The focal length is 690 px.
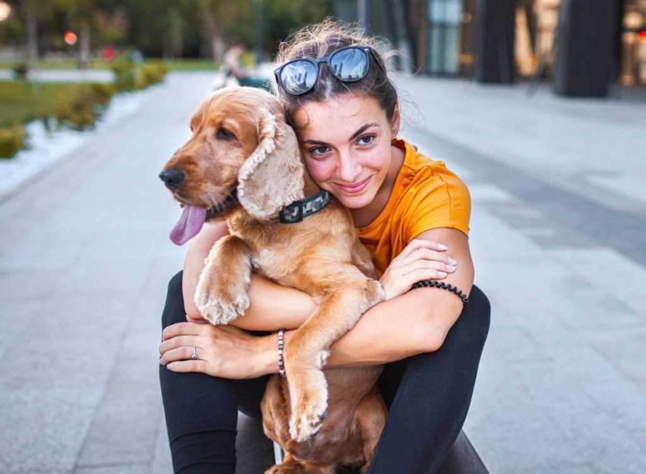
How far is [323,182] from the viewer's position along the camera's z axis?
2.23 metres

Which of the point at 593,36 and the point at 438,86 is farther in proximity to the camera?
the point at 438,86

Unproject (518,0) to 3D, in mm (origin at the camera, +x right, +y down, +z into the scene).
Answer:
(9047, -10926, 31641)

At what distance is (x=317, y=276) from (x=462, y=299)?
1.49 feet

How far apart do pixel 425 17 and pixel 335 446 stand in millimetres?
35053

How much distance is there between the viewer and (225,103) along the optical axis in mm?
2027

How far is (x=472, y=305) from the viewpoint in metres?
2.20

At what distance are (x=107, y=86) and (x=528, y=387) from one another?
1623 cm

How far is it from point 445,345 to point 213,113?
0.98 meters

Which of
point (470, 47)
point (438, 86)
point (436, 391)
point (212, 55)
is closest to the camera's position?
point (436, 391)

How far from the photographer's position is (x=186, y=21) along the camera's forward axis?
6769 centimetres

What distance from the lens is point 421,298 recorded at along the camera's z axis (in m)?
2.06

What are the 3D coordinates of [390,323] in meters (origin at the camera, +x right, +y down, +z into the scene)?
(0.20, 0.26, 2.03)

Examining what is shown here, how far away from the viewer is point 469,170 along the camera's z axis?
888 cm

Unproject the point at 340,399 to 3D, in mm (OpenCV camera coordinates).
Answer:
(56, 523, 2209)

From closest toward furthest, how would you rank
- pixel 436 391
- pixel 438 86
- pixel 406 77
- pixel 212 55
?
pixel 436 391
pixel 406 77
pixel 438 86
pixel 212 55

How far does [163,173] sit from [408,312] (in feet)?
2.68

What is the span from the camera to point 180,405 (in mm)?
2080

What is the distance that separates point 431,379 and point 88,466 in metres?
1.60

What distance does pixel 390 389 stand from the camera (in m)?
2.40

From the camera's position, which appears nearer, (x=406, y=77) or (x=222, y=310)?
(x=222, y=310)

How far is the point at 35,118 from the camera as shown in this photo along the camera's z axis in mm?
15555

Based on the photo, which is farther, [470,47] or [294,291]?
[470,47]
